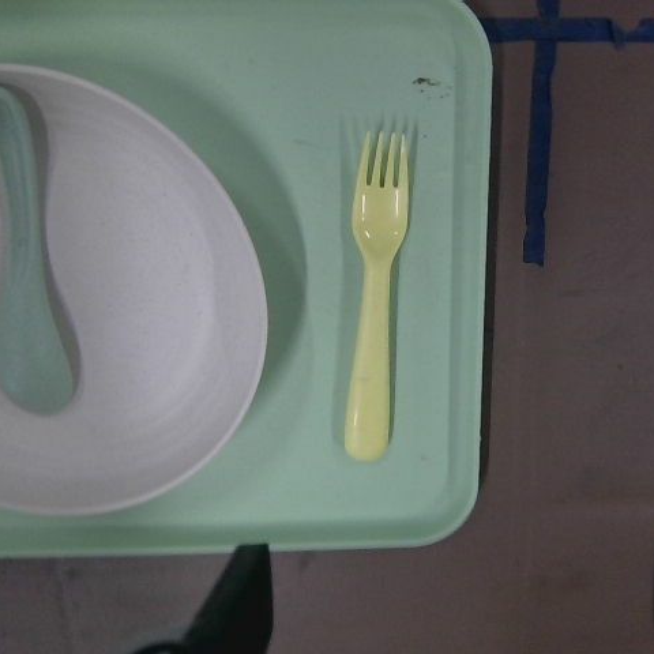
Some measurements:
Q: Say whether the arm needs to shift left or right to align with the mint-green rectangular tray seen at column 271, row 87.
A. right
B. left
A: B.
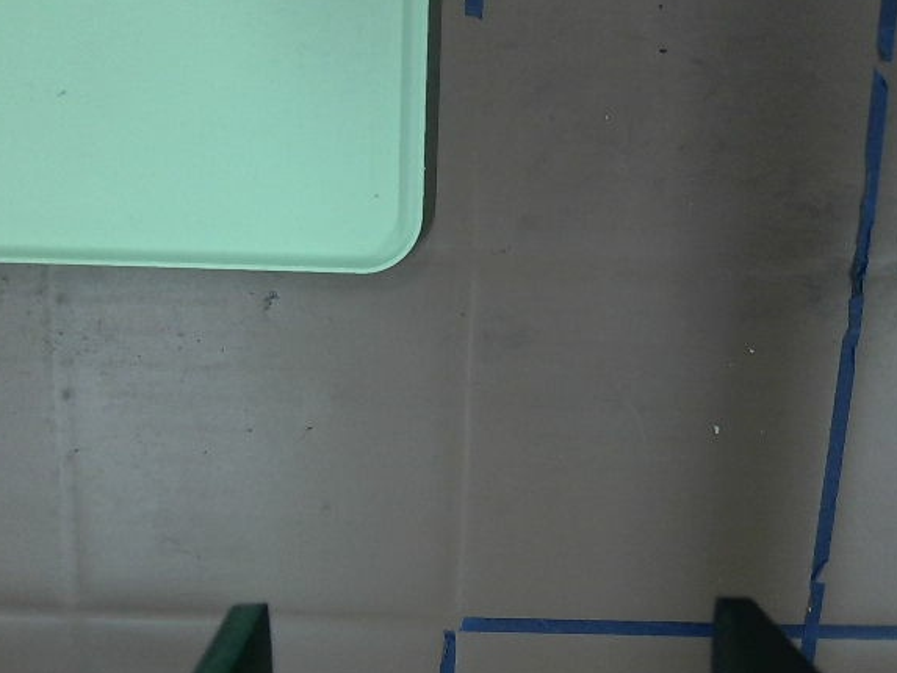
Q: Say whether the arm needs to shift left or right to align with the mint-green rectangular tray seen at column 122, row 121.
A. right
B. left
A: B.
